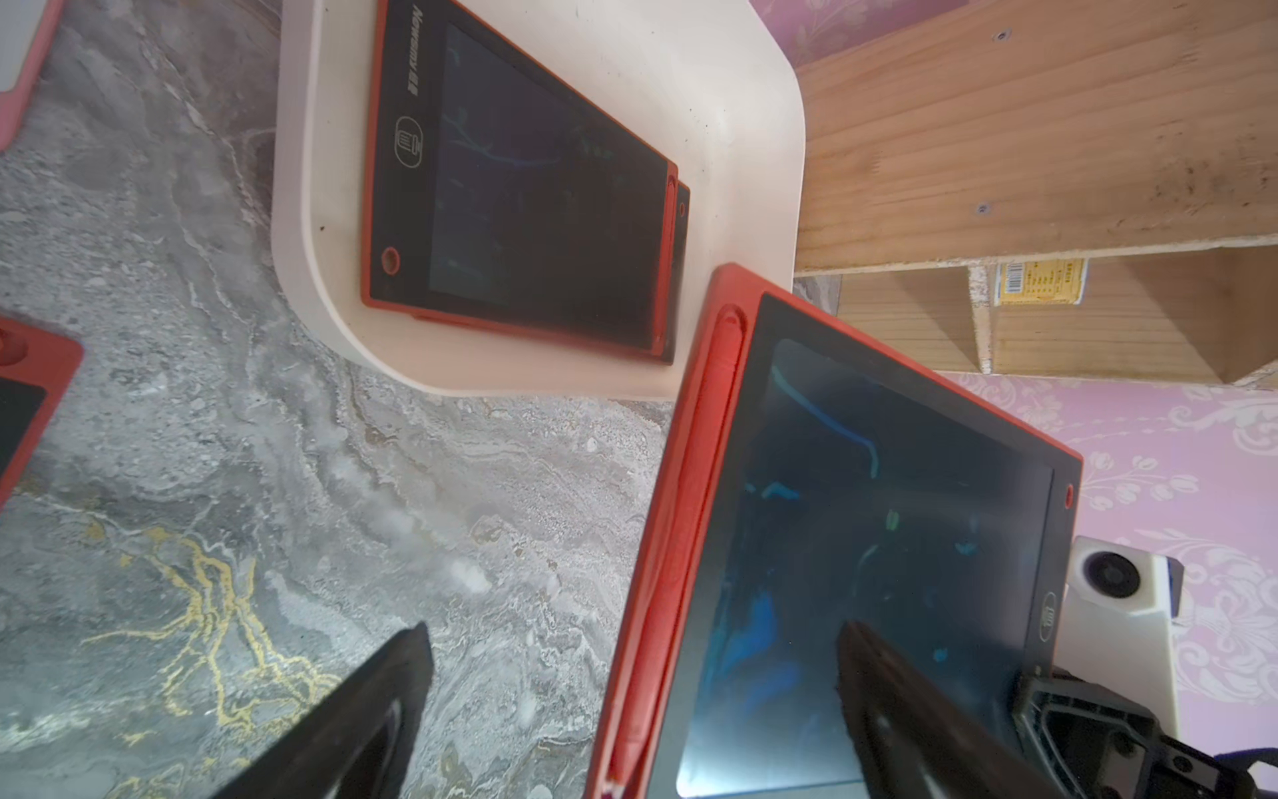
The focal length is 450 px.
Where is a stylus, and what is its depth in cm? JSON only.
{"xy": [725, 342], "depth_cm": 11.7}
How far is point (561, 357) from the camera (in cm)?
29.6
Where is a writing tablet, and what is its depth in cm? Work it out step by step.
Pixel: (526, 209)
Opposite edges: (509, 332), (539, 64)
Apparent size = sqrt((539 - 509)^2 + (332 - 64)^2) = 270 px
Actual size ≈ 14.5 cm
Distance = focal length * actual size / apparent size = 450 * 14.5 / 270 = 24.2 cm
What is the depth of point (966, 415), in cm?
16.4
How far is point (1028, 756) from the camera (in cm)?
18.8
